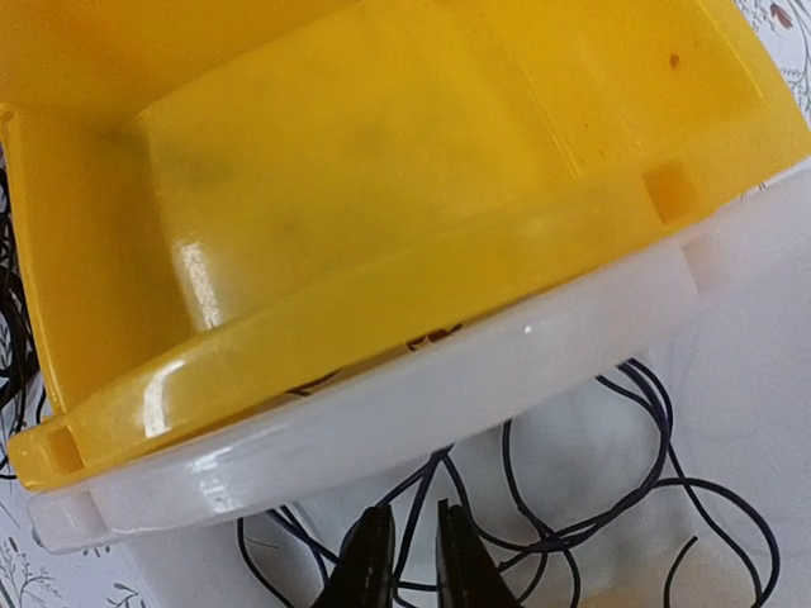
Robot self-check: advance 10 cm in gripper direction; still short of the yellow plastic bin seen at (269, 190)? Return a boolean.
False

My fingers vs the yellow plastic bin: how far apart, left to right? No need to be exact.
4 cm left

How should the TCP move vertically in its camera image, up or down, to point straight at the yellow plastic bin?
Up

